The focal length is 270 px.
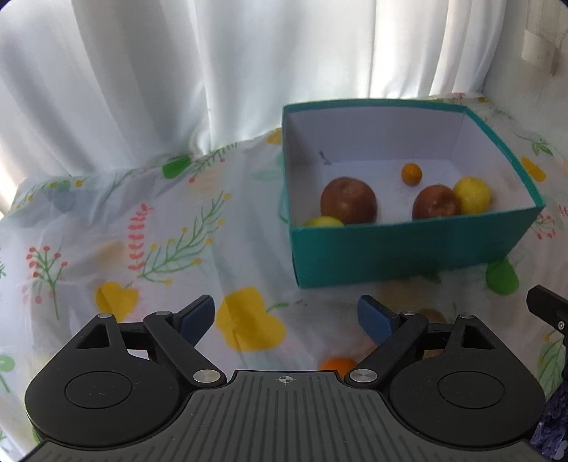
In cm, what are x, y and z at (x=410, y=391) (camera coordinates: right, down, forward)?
(3.1, 3.8, 5.1)

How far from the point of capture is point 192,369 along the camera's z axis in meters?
0.063

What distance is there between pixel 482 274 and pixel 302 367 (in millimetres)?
243

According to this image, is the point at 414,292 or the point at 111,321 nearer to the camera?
the point at 111,321

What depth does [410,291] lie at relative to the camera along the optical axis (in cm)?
26.5

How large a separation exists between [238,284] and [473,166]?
0.377 metres

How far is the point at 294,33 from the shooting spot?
0.326 metres

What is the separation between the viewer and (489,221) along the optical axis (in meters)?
0.191

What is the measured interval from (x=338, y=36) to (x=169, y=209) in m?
0.398

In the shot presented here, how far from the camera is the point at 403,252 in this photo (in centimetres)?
22.6

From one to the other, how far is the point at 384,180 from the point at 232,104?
0.268 metres

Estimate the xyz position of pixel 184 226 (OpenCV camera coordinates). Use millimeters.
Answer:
(-141, -12, 358)

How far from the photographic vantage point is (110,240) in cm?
34.4

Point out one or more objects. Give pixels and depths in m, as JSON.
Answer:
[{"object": "floral cloth", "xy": [149, 227], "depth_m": 0.362}, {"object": "small orange fruit", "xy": [411, 173], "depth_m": 0.339}, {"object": "teal box", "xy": [408, 245], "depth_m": 0.217}]

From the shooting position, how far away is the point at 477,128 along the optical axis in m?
0.287

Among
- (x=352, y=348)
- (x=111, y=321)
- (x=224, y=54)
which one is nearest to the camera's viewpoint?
(x=111, y=321)

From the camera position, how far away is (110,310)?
10.89 inches

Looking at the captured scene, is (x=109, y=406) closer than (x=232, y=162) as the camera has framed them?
Yes
